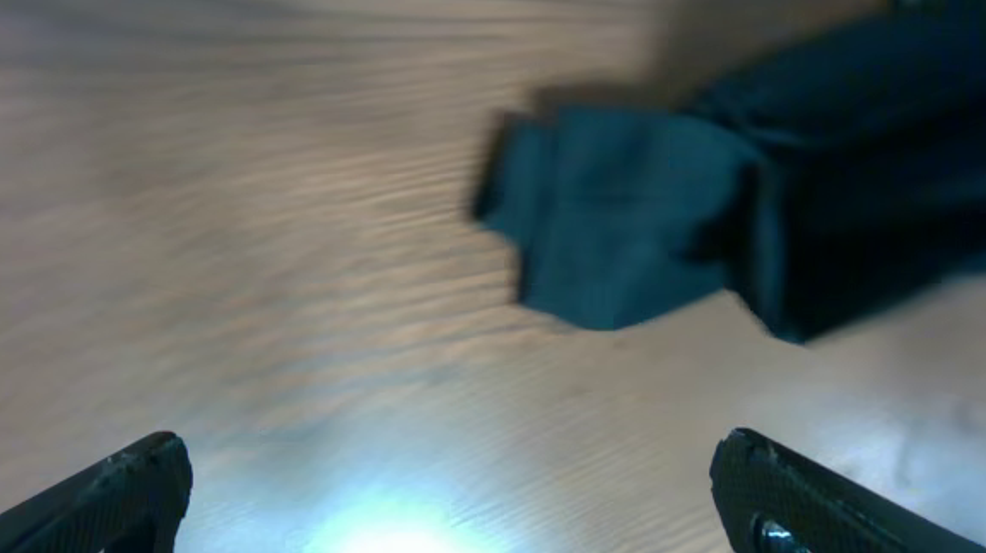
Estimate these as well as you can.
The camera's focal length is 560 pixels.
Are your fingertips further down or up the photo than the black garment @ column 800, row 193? down
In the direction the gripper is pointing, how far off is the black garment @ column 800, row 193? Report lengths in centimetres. 30.1
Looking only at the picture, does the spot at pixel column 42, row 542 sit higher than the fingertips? no
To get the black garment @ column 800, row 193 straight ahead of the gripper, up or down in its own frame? down
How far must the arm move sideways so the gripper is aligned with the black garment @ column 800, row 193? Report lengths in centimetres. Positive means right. +24.5
